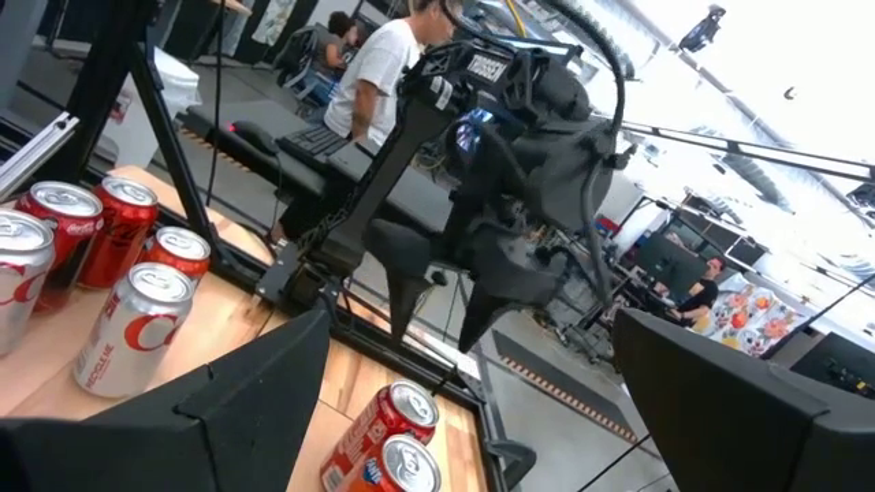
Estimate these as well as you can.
Camera-to-red-and-silver can at (146, 306) range?
Answer:
approximately 378 millimetres
What would the red-and-silver can at (146, 306) measure tip to tip?
Answer:
approximately 131 millimetres
Let me know the depth of the red can at (178, 248).
Answer:
approximately 457 millimetres
